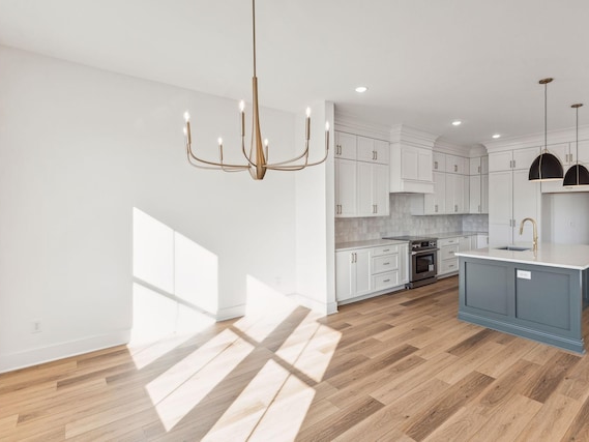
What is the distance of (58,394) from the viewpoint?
100 inches

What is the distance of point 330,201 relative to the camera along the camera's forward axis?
4369 mm

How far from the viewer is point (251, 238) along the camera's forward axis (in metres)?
4.33

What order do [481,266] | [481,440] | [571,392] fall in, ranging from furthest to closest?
[481,266], [571,392], [481,440]

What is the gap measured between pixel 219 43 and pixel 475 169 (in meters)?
6.37

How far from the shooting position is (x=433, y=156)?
6.47 meters

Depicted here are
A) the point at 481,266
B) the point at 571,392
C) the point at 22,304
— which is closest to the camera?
the point at 571,392

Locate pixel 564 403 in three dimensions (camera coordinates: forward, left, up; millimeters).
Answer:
(2321, -1902, -1282)

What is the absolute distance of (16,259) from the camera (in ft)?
9.57

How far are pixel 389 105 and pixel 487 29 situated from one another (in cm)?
181

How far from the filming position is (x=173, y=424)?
7.12 ft

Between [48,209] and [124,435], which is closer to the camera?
[124,435]

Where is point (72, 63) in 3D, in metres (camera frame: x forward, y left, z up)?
(3.15, 2.07, 1.47)

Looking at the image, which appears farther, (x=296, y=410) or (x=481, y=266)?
(x=481, y=266)

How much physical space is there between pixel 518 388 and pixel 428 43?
2.83 meters

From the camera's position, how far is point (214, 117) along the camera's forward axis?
400 centimetres

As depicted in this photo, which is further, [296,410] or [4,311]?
[4,311]

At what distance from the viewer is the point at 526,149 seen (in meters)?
6.15

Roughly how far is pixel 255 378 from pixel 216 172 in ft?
7.76

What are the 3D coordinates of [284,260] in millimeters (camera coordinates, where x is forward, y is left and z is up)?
(4643, 143, -547)

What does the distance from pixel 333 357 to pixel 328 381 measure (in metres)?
0.43

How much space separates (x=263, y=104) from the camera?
4338 millimetres

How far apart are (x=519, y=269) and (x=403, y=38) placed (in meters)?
2.65
